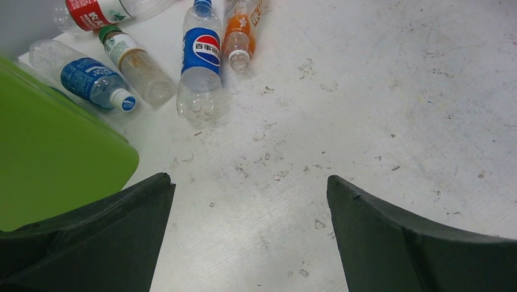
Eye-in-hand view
Which way should the gripper drift, right or left, to steer clear of the tall lime-green plastic bin seen at (69, 160)?
right

If you stood in front of the camera, facing it, which way, left or right, would you turn your head to look straight at the tall lime-green plastic bin seen at (69, 160)?
right

